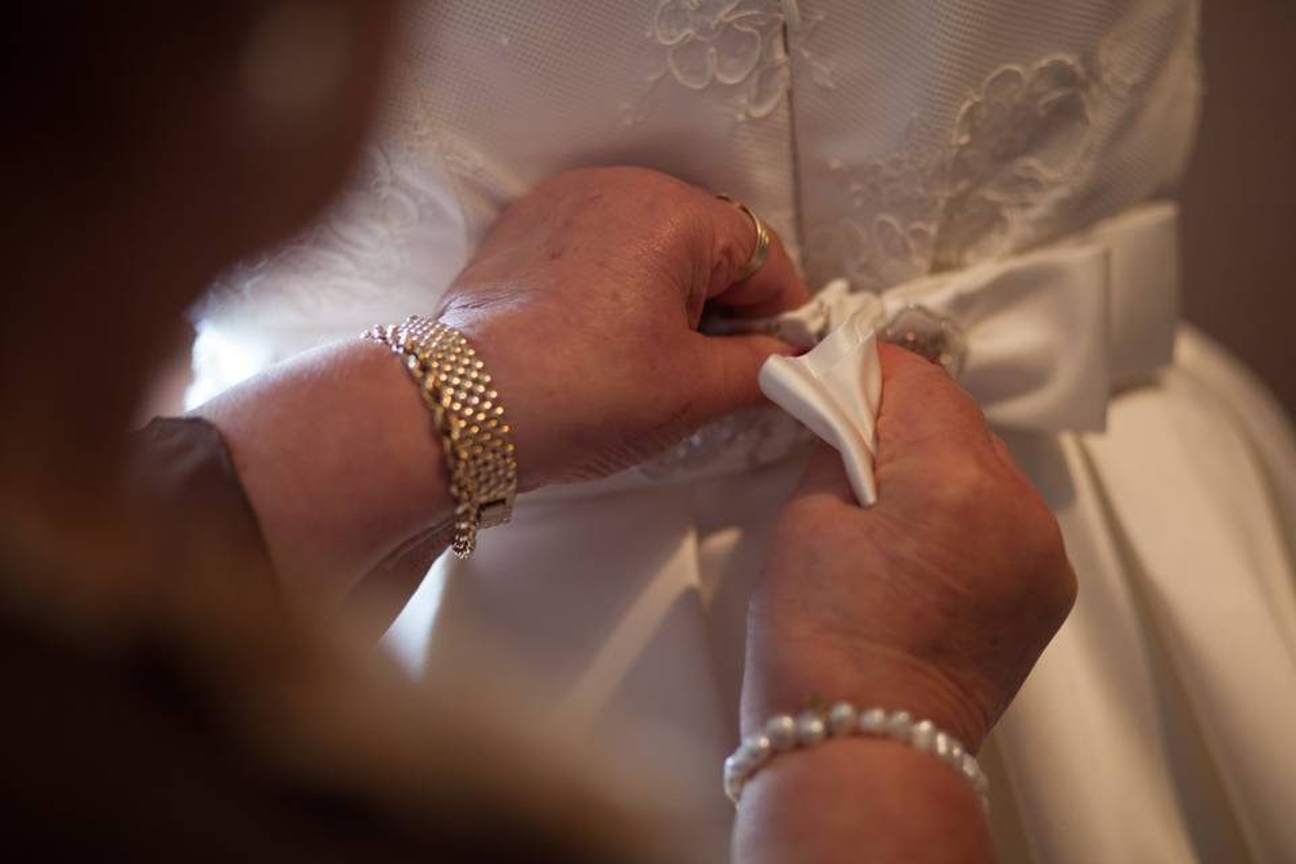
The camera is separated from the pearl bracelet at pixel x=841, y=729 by thirty-six centimetres.
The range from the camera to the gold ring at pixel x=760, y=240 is forty-four centimetres.
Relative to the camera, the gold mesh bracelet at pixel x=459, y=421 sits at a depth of thirty-eight centimetres.
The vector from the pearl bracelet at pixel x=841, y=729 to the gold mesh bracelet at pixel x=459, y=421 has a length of twelve centimetres.
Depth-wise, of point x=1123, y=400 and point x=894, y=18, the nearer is point x=894, y=18.
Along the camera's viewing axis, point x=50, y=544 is twenty-seven centimetres out.
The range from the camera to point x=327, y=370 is thirty-nine centimetres.
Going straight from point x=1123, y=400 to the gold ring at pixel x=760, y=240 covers sixteen centimetres.
